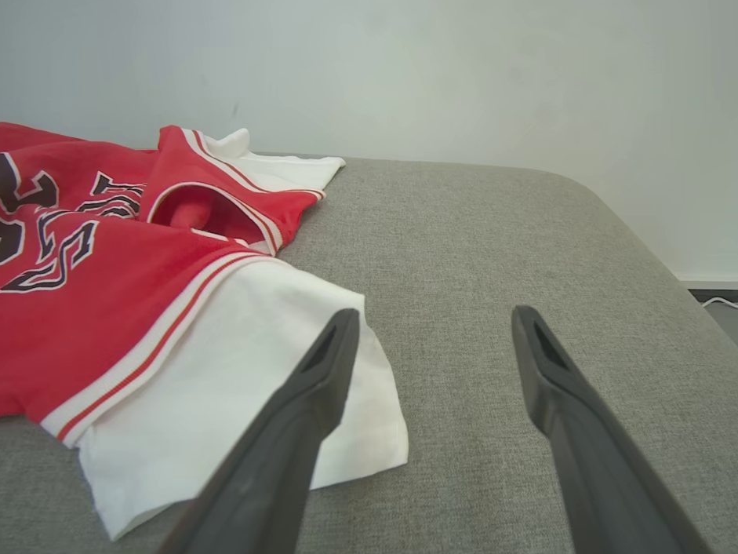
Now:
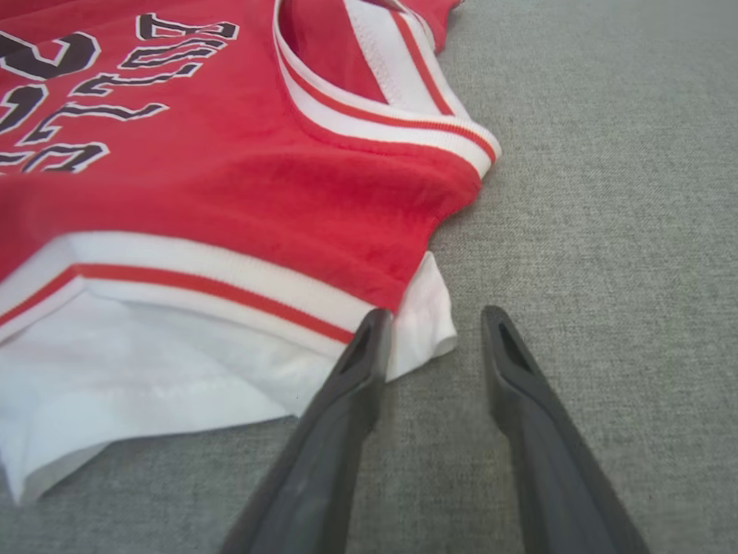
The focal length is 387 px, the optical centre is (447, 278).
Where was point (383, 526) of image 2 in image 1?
out of view
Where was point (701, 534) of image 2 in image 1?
out of view
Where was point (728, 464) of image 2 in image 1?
out of view
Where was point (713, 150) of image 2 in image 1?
[457, 342]
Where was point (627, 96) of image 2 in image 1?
[413, 293]
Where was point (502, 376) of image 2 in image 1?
on the gripper
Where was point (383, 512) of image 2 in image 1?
out of view
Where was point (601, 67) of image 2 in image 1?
[405, 266]
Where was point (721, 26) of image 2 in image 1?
[513, 226]
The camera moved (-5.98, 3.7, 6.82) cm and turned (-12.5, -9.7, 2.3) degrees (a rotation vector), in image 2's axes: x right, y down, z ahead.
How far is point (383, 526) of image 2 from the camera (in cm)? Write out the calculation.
In image 1: out of view, so can't triangulate
Depth by eye ≈ 8.4 cm
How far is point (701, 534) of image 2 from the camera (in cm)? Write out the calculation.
In image 1: out of view, so can't triangulate
Depth by eye ≈ 8.4 cm
